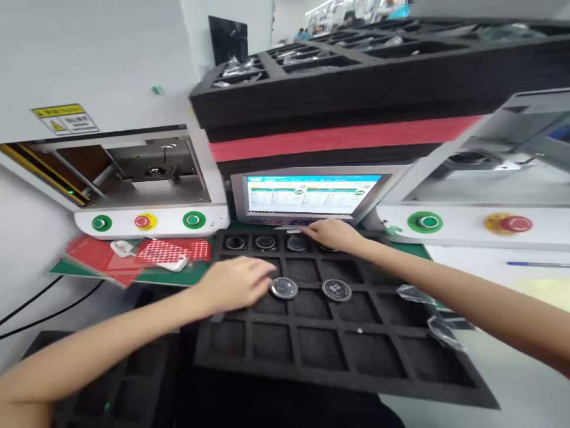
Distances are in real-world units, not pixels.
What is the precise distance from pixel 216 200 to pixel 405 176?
0.344 m

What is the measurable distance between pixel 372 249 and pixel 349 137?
0.229 metres

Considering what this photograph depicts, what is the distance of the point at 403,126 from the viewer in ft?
0.921

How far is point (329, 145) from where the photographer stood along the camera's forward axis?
29.4 centimetres

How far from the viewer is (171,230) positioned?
0.410 metres

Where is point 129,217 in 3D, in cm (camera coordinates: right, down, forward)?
(-40.0, 1.3, 40.5)

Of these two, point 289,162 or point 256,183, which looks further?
point 256,183

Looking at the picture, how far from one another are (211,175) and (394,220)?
1.312 feet

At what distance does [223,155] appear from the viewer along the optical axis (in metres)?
0.268

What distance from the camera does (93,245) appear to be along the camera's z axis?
37.2cm

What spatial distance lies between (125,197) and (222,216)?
0.296 meters

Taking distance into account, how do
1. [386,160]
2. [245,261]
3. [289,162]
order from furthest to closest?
[386,160]
[289,162]
[245,261]

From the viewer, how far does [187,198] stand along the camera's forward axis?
45.5 centimetres

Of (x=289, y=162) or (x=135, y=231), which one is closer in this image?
(x=289, y=162)

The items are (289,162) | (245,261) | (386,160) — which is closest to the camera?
(245,261)

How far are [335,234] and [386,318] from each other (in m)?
0.177

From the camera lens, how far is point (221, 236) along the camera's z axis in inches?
16.80

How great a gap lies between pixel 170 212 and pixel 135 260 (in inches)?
6.66

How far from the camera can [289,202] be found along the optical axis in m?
0.424

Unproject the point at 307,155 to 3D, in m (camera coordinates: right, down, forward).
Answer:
(0.030, -0.117, 0.315)

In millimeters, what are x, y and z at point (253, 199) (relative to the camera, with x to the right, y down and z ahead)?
(-67, -40, 410)

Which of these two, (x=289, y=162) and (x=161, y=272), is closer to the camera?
(x=289, y=162)

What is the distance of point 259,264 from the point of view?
0.284 meters
